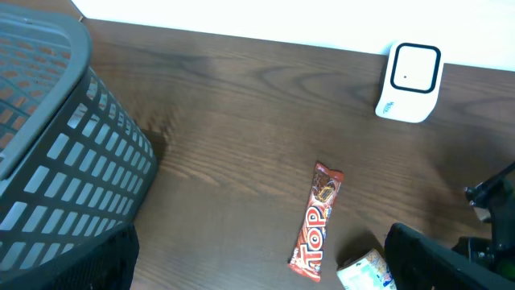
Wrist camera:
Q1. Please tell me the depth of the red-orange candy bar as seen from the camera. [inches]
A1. 17.6

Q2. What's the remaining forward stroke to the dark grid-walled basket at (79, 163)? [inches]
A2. 7.3

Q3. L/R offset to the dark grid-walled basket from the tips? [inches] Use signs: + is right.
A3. -8.1

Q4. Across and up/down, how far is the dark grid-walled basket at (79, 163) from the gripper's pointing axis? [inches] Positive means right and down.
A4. (-8.1, 3.0)

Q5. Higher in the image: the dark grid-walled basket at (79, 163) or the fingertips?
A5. the dark grid-walled basket at (79, 163)

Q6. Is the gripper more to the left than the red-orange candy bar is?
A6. yes

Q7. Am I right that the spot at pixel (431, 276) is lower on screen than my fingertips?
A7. yes

